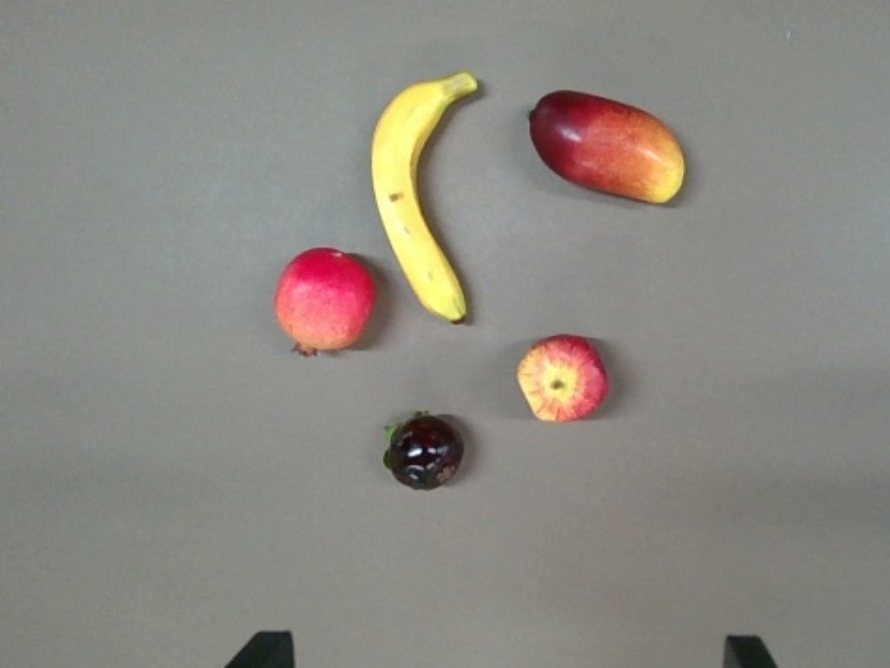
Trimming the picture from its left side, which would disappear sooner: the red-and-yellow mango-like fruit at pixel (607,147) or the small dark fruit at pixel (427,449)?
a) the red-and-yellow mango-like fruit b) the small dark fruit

b) the small dark fruit

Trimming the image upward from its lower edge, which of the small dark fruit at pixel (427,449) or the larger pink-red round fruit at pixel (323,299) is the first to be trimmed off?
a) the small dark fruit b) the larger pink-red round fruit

a) the small dark fruit

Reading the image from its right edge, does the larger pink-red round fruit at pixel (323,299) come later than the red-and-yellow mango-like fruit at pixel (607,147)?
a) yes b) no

a) yes

